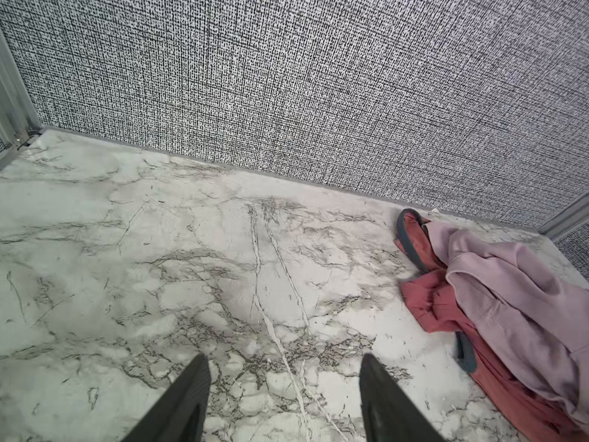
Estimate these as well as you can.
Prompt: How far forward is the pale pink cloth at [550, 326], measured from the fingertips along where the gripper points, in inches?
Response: roughly 6.5in

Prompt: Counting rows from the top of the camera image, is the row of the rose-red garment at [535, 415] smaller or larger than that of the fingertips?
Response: larger

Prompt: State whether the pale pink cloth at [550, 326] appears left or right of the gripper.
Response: right

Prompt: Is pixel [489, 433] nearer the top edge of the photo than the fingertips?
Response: nope

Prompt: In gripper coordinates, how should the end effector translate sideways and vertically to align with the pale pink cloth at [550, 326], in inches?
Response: 13.7in to the right / 6.4in down

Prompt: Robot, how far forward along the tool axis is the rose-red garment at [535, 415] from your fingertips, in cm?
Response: roughly 11.1cm

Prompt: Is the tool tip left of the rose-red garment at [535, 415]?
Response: yep

